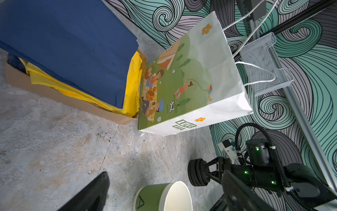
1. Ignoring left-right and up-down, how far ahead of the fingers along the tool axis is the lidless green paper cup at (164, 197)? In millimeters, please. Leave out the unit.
61
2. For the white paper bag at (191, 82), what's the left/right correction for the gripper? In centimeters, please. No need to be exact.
right 6
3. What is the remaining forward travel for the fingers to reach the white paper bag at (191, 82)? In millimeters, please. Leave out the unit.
198
